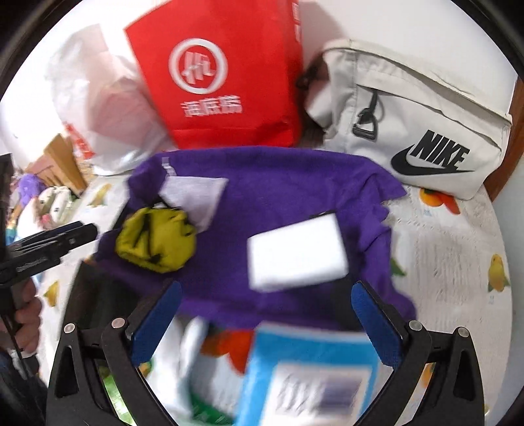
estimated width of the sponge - 0.054m
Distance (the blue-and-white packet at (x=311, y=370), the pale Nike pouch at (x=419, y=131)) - 0.263m
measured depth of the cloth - 0.258m
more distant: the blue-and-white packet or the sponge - the sponge
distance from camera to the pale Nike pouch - 0.170m
